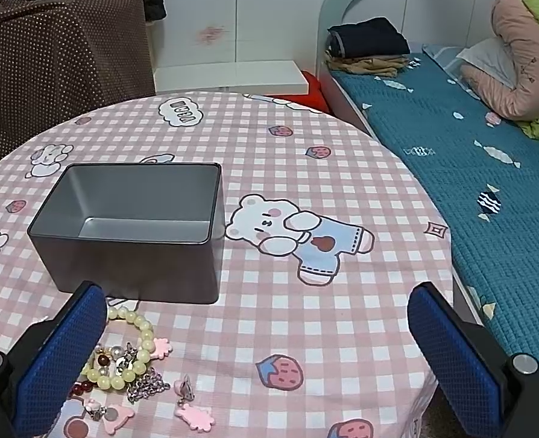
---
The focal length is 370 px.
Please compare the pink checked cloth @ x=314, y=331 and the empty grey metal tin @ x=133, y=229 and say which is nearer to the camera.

Closer: the pink checked cloth

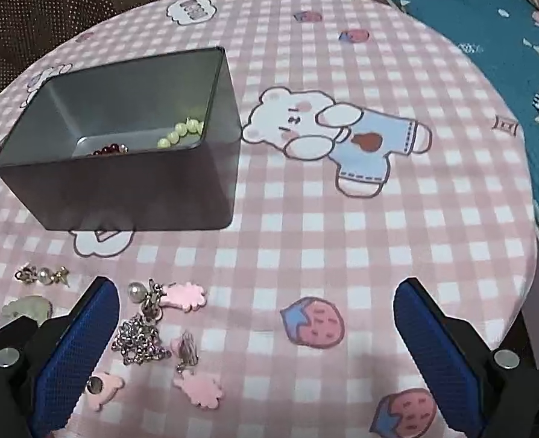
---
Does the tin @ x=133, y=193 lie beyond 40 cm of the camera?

Nope.

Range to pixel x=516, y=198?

Estimated at 20.2 cm.

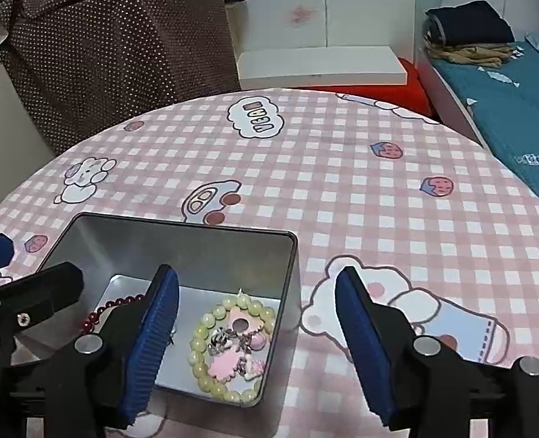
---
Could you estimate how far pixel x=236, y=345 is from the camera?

21.3 cm from the camera.

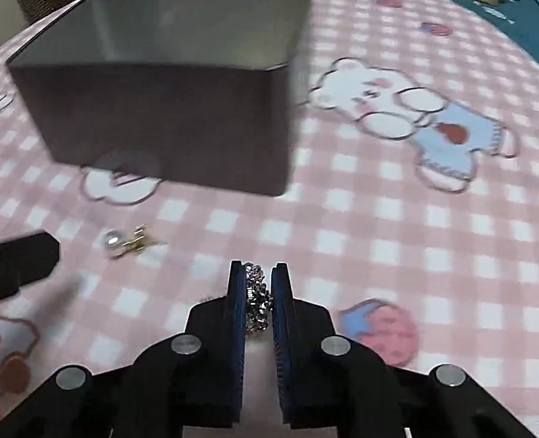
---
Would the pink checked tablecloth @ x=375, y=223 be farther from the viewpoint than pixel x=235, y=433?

Yep.

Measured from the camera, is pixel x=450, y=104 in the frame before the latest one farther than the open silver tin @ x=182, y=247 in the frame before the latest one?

Yep.

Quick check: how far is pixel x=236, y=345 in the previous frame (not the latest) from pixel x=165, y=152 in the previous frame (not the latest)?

~24.1 cm

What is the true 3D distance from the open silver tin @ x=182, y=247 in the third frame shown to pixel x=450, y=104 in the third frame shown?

~110.8 cm

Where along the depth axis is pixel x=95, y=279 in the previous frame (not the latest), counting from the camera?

I'd estimate 24.0 cm.

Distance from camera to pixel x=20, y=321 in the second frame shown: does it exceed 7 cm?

Yep.

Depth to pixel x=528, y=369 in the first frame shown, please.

6.5 cm, roughly.

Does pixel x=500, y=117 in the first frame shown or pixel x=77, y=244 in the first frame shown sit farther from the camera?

Pixel x=500, y=117 in the first frame shown is farther.

